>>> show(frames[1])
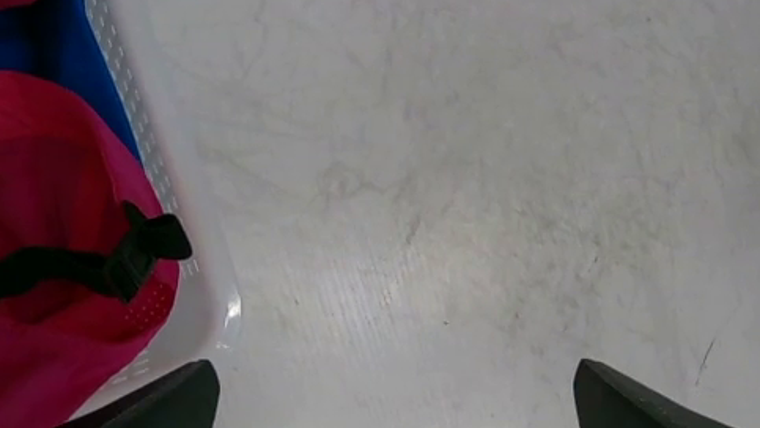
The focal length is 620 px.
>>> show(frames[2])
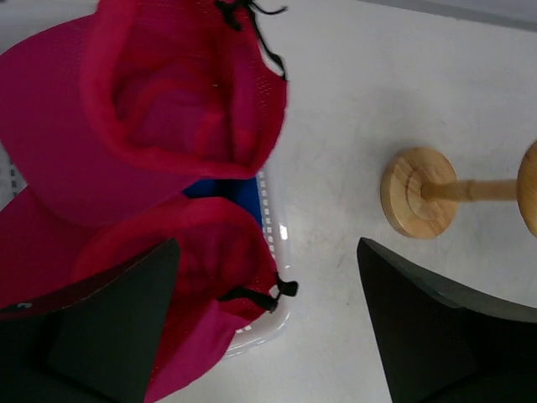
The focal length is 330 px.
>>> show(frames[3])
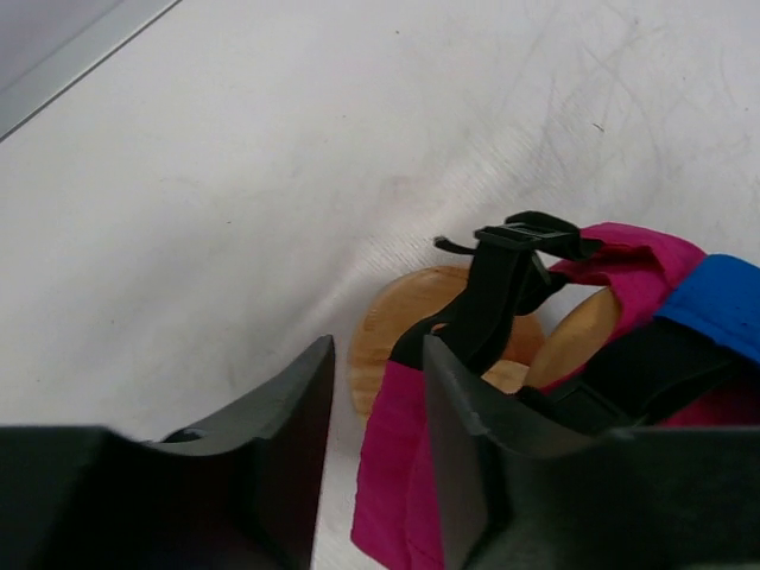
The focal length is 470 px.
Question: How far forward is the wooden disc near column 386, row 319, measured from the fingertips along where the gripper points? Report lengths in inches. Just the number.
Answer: 4.3

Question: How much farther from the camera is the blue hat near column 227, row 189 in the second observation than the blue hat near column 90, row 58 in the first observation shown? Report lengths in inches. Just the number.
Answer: 3.8

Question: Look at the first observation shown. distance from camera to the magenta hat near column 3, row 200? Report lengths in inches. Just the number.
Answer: 11.3

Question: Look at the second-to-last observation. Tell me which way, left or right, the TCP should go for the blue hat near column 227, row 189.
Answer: left

